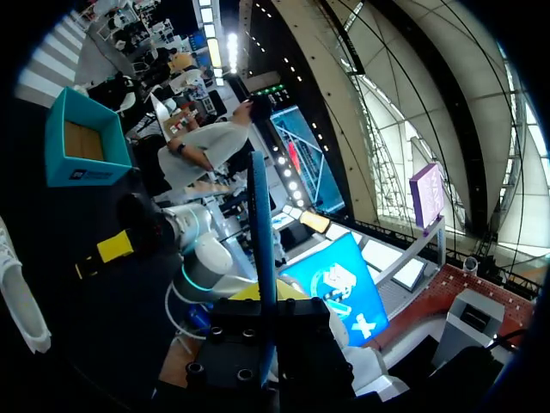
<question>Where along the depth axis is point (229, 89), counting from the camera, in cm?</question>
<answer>607.4 centimetres</answer>
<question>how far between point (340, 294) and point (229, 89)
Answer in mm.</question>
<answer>7720 millimetres</answer>
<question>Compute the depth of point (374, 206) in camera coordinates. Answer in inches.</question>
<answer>237.2 inches</answer>
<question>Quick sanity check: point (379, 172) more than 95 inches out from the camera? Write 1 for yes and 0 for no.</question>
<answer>1</answer>
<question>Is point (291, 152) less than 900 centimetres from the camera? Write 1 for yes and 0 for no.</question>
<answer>1</answer>
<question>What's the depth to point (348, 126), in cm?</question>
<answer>529.1 centimetres</answer>
